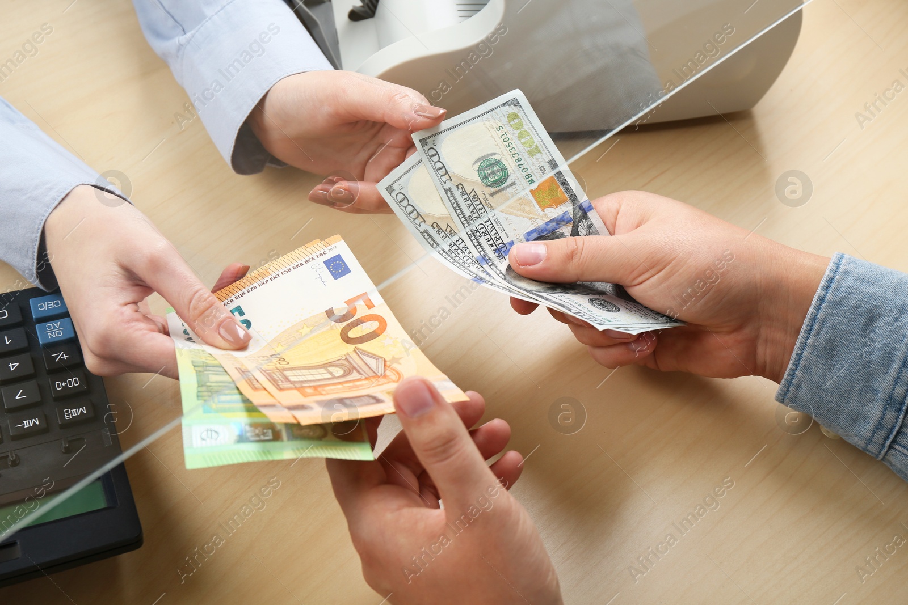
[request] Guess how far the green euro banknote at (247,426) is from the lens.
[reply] 14 in
